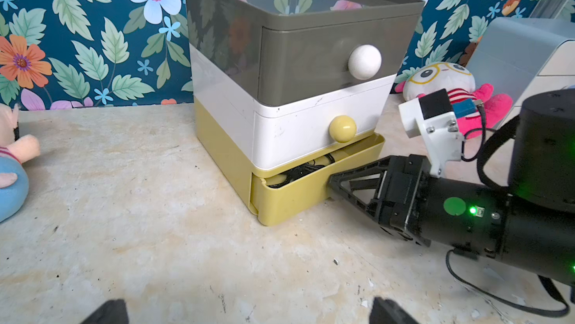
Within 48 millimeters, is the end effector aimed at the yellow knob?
Nope.
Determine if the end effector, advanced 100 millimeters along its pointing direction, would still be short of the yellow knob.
Yep.
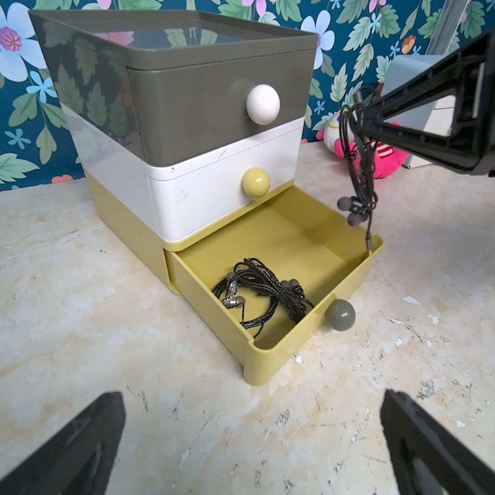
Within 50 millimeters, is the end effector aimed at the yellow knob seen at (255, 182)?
Yep.
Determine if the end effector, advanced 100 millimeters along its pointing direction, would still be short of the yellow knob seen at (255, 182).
Yep.
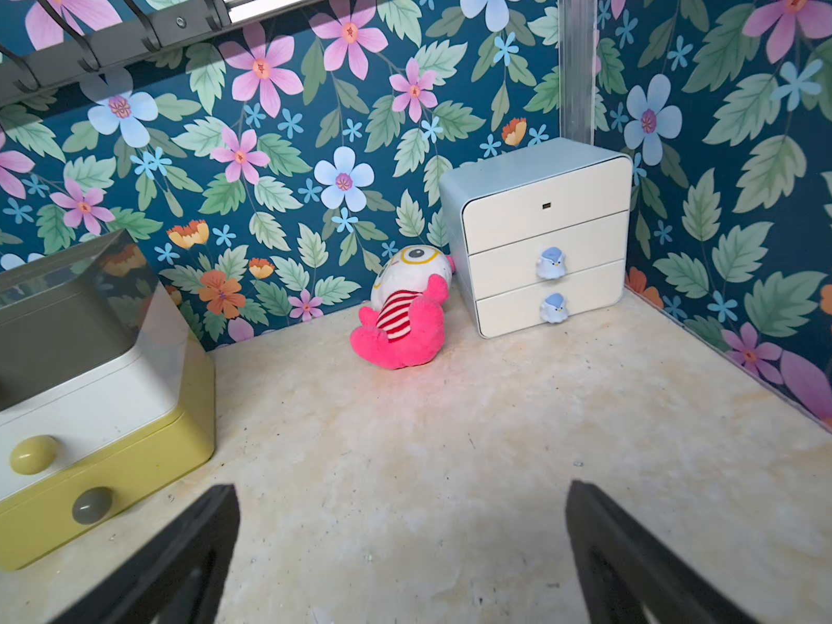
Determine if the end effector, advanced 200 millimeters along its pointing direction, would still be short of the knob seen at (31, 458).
Nope.
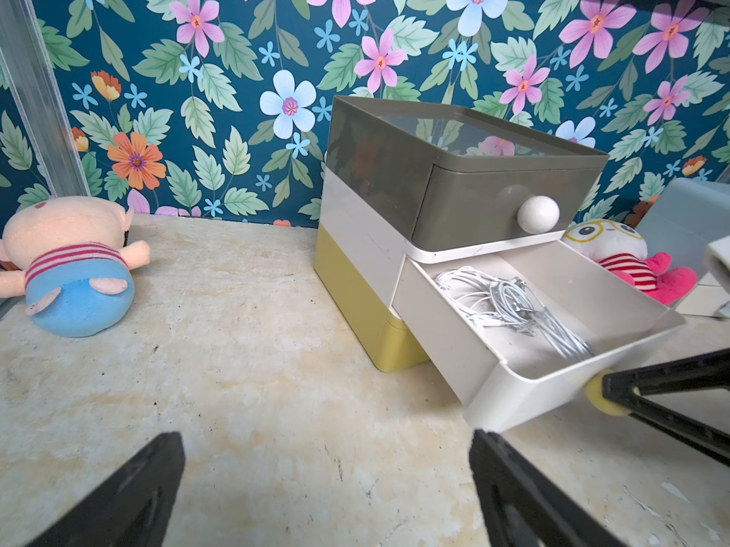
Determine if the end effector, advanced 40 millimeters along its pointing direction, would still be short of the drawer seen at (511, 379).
Yep.
